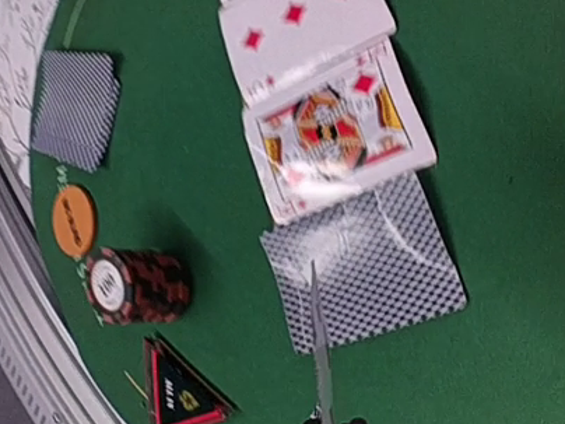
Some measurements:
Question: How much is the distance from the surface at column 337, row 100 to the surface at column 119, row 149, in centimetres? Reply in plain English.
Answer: A string stretched from the surface at column 337, row 100 to the surface at column 119, row 149 would measure 15.0 centimetres.

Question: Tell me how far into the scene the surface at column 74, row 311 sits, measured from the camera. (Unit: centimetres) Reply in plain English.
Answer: From the lens, the surface at column 74, row 311 is about 32.1 centimetres away.

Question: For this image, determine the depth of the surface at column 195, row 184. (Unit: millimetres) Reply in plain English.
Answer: The distance between the lens and the surface at column 195, row 184 is 257 millimetres.

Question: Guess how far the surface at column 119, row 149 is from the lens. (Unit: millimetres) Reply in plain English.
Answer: The surface at column 119, row 149 is at a depth of 287 millimetres.

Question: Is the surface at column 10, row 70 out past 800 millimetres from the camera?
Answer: no

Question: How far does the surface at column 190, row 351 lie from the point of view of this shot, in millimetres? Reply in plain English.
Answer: In camera coordinates, the surface at column 190, row 351 has a depth of 265 millimetres.

